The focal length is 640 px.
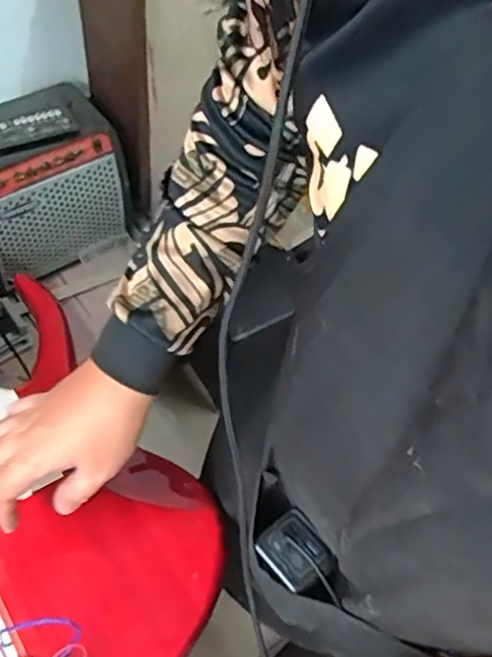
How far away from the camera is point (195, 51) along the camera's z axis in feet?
3.732

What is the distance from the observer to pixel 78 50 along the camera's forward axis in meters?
1.303

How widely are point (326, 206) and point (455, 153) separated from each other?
75 mm

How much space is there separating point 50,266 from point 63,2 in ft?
1.543

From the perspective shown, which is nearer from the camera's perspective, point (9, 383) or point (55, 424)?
point (55, 424)

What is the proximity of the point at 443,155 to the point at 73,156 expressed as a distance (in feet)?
3.292

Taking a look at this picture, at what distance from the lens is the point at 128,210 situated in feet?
4.128

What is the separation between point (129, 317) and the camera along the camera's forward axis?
45.3cm

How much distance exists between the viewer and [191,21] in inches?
42.77

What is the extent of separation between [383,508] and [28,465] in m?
0.279

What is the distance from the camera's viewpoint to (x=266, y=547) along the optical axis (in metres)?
0.472

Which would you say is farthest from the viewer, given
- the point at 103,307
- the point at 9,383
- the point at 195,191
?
the point at 103,307

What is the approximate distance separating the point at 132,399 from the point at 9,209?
758mm

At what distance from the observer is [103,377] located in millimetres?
468

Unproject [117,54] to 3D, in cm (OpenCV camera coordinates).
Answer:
(-22.7, -46.4, 112.0)

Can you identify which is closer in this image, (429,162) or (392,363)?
(429,162)

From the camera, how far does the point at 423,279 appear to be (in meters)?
0.255

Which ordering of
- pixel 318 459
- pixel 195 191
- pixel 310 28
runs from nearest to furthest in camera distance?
pixel 310 28, pixel 318 459, pixel 195 191

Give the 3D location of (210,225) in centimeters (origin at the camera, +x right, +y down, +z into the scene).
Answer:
(-2.6, -6.9, 44.8)

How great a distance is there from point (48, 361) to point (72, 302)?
1.930 feet

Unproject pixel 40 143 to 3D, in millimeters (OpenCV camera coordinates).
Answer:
(-356, -312, 1091)

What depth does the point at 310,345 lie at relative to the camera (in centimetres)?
34.7

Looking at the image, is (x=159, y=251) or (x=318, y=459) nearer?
(x=318, y=459)
